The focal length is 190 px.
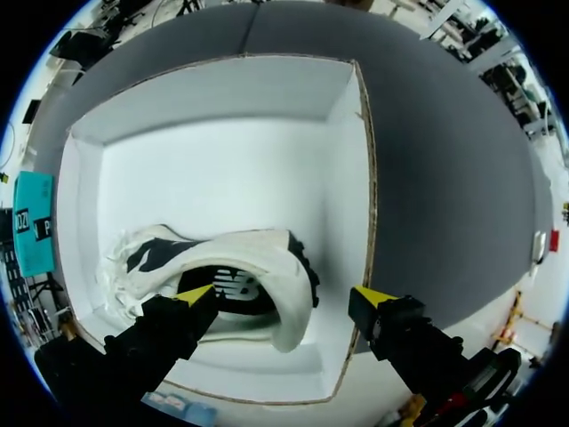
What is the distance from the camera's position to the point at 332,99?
0.527 feet

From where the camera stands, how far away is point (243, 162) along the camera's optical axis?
201mm

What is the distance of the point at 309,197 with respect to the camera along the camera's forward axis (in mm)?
200

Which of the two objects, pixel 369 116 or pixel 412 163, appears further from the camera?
pixel 412 163

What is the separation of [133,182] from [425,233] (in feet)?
1.365

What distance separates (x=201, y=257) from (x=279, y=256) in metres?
0.056

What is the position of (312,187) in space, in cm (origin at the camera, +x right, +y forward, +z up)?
(3.0, 20.0, 3.4)

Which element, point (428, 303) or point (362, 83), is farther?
point (428, 303)

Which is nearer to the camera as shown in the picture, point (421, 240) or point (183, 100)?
point (183, 100)

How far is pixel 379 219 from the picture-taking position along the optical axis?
0.679ft

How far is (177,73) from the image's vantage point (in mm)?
104

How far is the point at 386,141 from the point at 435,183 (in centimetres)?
10.1

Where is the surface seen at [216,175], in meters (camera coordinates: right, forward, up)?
(-0.078, 0.201, 0.049)

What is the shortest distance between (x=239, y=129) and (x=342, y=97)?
0.121 meters

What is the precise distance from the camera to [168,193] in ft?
0.657

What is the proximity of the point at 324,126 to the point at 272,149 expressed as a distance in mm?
69

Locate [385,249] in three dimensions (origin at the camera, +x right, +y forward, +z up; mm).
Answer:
(125, 208, -39)

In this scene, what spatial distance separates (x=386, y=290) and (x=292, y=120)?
24.5cm

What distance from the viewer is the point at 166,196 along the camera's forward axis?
0.200 metres

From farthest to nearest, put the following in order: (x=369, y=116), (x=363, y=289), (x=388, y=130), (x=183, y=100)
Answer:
1. (x=388, y=130)
2. (x=183, y=100)
3. (x=369, y=116)
4. (x=363, y=289)

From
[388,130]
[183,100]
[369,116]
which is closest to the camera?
[369,116]

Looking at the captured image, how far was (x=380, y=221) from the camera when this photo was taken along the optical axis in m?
0.207

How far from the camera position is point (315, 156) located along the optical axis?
0.660 feet
